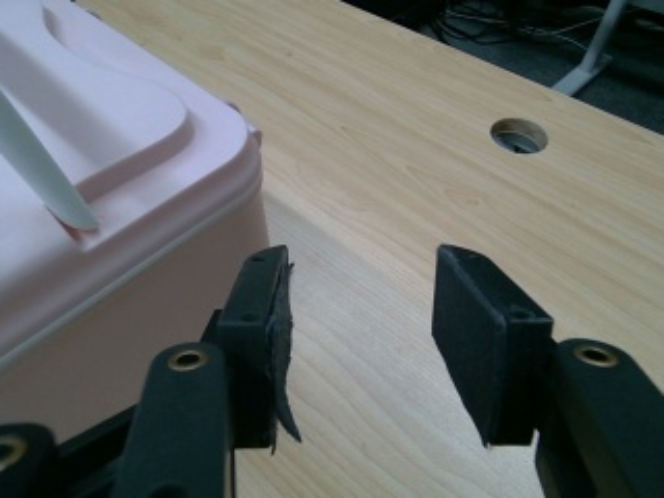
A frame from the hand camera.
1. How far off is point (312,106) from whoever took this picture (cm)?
43.1 cm.
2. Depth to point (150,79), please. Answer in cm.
20.3 cm.
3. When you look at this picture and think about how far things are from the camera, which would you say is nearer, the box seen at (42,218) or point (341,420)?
The box seen at (42,218).
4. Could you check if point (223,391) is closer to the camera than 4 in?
Yes.
